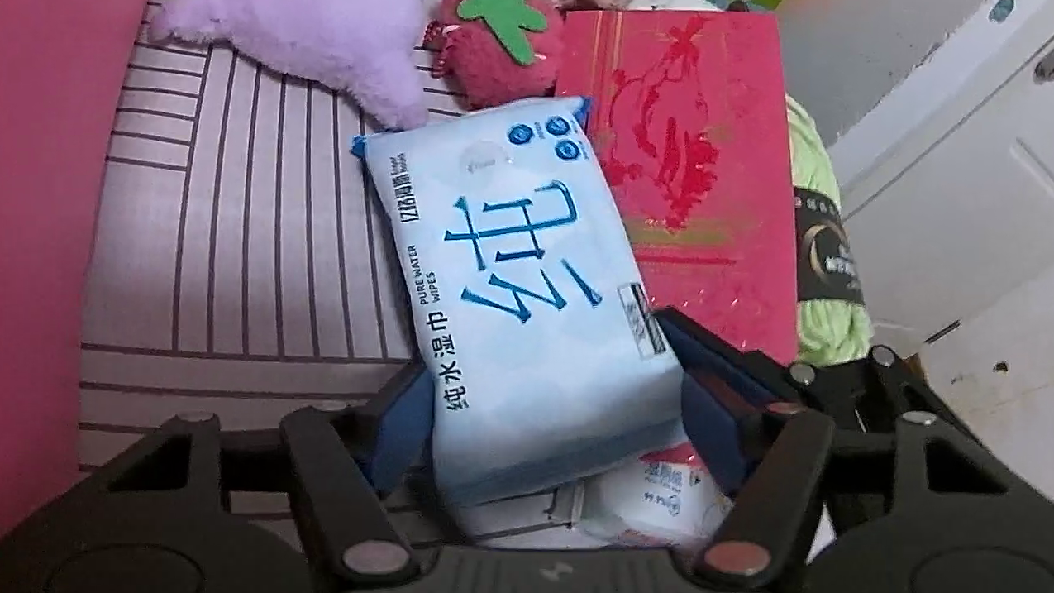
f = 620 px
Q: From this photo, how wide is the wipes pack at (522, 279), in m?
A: Looks like 0.061 metres.
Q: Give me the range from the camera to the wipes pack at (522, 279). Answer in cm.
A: About 16.1 centimetres from the camera.
